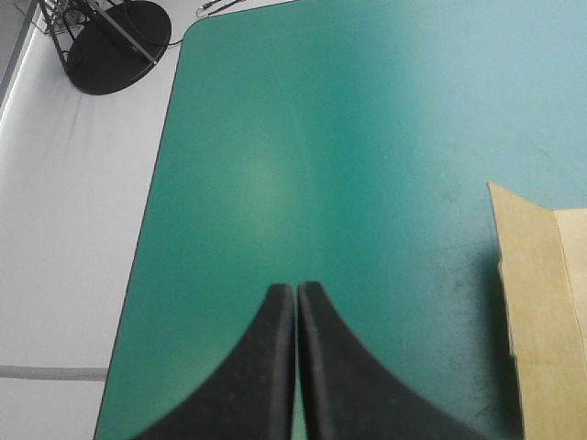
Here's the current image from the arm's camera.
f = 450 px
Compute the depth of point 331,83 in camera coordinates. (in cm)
Approximately 50.7 cm.
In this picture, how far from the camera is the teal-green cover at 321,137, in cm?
It's 47.9 cm away.
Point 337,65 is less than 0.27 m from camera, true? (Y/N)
N
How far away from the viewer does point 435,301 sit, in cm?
Roughly 37.5 cm from the viewpoint.
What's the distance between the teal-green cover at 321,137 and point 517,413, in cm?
Somewhere around 29.5 cm.
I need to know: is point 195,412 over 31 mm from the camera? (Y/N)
Y
